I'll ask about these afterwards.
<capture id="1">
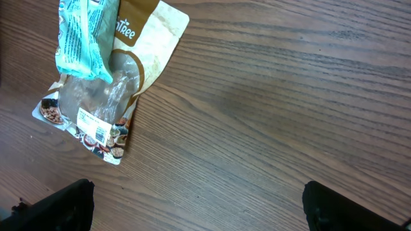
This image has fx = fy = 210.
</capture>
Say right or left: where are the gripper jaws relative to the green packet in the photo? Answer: right
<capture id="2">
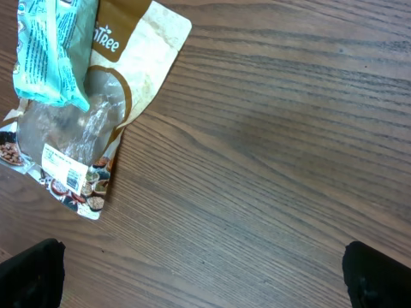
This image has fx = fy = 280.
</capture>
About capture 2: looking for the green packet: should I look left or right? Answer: left
